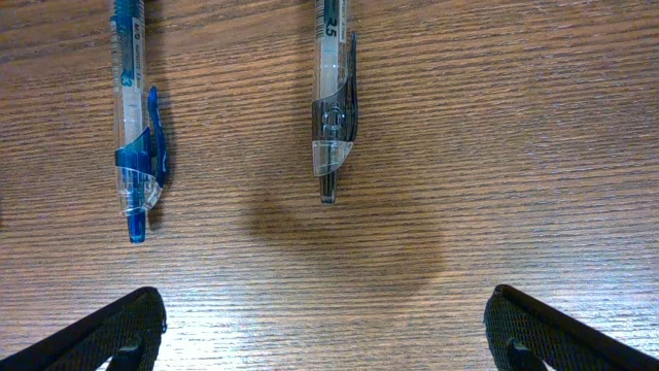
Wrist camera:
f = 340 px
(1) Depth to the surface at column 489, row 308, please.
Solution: The surface at column 489, row 308 has a depth from the camera of 9.5 cm.
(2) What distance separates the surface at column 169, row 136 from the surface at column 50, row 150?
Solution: The surface at column 169, row 136 and the surface at column 50, row 150 are 5.0 cm apart.
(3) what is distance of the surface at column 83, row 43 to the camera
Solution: From the viewpoint of this photo, the surface at column 83, row 43 is 12.5 cm away.
